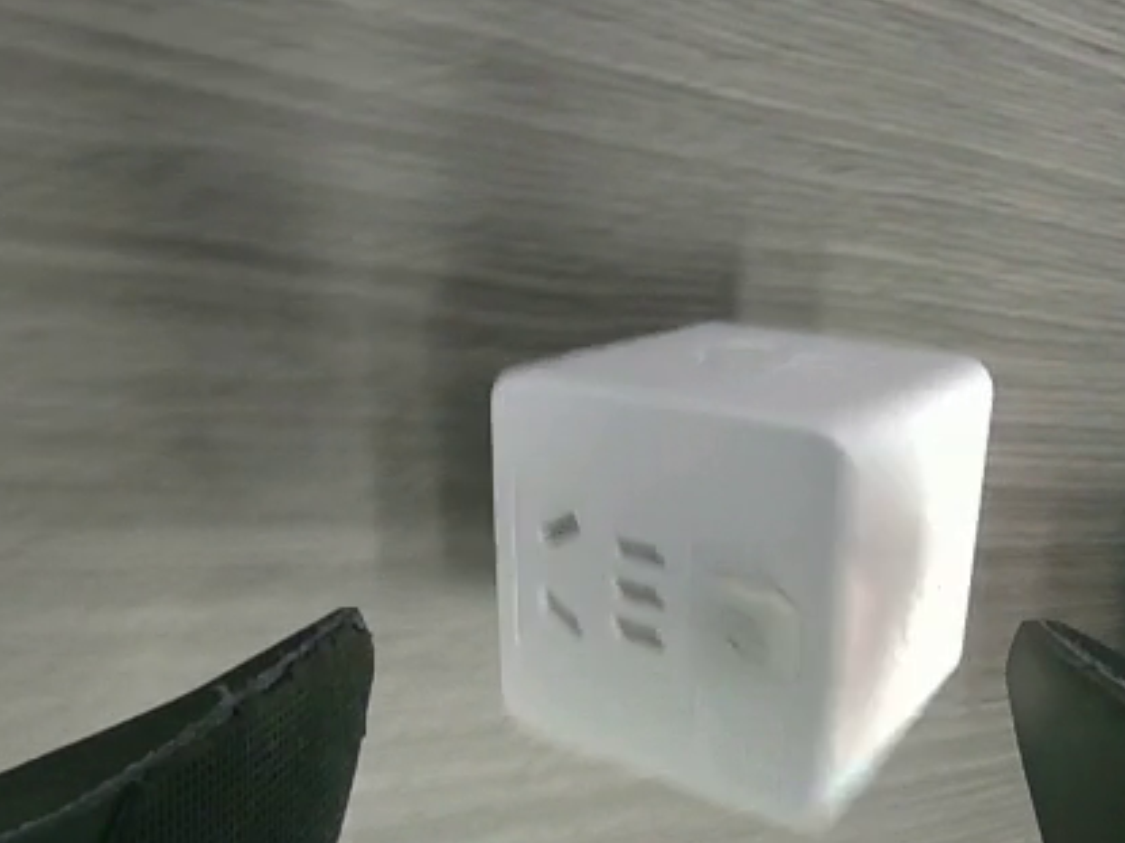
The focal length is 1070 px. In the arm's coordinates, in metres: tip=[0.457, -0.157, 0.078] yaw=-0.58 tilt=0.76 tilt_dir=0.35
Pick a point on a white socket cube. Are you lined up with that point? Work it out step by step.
White socket cube: pixel (735, 565)
Where the gripper would land if it went straight down: (699, 635)
Error right in the picture ≈ -0.001 m
Error up in the picture ≈ 0.014 m
Picture right, in the arm's axes = (cos(yaw), sin(yaw)) = (cos(-0.58), sin(-0.58)) = (0.836, -0.548)
Picture up, in the arm's axes = (-sin(yaw), cos(yaw)) = (0.548, 0.836)
Move = error right × picture right + error up × picture up = -0.001 × (0.836, -0.548) + 0.014 × (0.548, 0.836) = (0.007, 0.012) m
Goal = tip + move = (0.457, -0.157) + (0.007, 0.012) = (0.464, -0.145) m
Distance to move = √(0.007² + 0.012²) = 0.014 m
Lined up (within 0.02 m)? 0.014 < 0.02, so yes
